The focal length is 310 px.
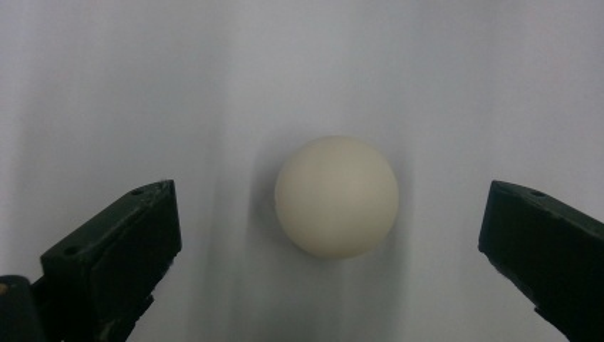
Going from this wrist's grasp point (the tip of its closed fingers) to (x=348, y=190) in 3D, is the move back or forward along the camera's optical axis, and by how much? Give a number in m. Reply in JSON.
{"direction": "back", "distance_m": 0.025}

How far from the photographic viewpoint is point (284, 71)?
13.1 cm

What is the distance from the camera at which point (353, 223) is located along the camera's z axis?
0.299 feet

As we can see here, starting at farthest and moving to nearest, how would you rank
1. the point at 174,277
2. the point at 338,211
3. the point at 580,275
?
the point at 174,277 → the point at 338,211 → the point at 580,275

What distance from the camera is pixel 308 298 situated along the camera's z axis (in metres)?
0.124

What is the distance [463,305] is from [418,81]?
0.317 feet

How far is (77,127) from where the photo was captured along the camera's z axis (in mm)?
124

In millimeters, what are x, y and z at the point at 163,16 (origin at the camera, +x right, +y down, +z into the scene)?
(-59, -65, 129)

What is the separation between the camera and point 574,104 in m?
0.137

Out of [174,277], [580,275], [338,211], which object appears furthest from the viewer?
[174,277]

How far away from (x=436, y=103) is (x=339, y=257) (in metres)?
0.081

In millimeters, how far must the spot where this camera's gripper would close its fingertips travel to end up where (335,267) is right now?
34

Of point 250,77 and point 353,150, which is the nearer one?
point 353,150

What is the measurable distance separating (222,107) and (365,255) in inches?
3.34

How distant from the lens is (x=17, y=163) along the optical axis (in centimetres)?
12.1

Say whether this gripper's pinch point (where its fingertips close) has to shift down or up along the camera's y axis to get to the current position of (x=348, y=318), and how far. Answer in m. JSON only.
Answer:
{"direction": "down", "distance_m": 0.052}

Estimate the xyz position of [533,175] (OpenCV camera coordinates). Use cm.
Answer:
(10.1, 0.2, 13.4)

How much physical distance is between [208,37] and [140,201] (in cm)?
8.5

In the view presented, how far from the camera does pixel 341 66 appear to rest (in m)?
0.133

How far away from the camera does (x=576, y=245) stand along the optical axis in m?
0.063

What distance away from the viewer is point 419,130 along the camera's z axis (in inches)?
5.22

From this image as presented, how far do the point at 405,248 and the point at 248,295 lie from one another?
6.7cm

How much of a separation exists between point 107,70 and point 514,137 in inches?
6.90

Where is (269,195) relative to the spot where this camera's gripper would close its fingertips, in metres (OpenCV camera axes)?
(-0.023, 0.003, 0.013)

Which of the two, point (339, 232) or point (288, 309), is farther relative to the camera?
point (288, 309)

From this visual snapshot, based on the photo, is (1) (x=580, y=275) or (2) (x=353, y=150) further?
(2) (x=353, y=150)

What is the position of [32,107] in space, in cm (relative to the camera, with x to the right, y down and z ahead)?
(-10.9, -2.6, 12.3)
